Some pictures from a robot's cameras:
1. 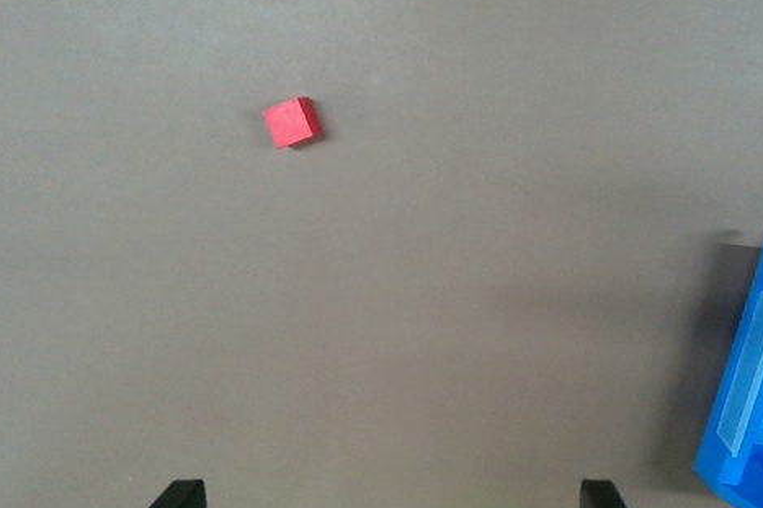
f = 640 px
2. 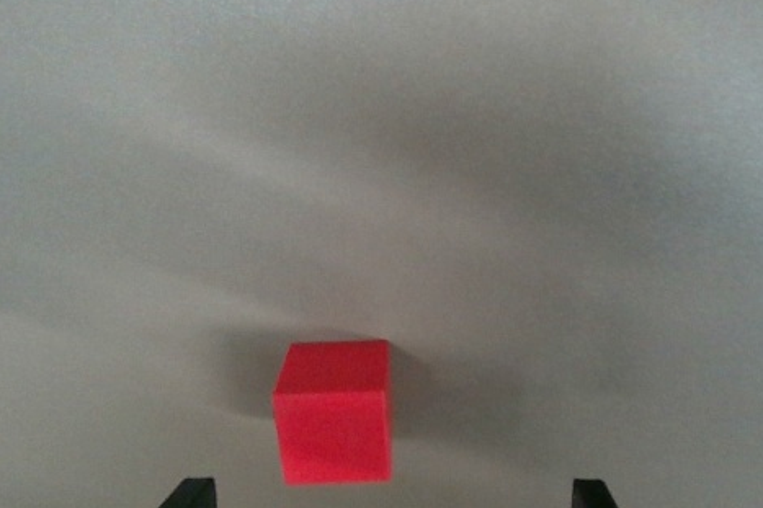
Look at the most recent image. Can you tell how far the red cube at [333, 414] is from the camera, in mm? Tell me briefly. 196 millimeters, roughly.
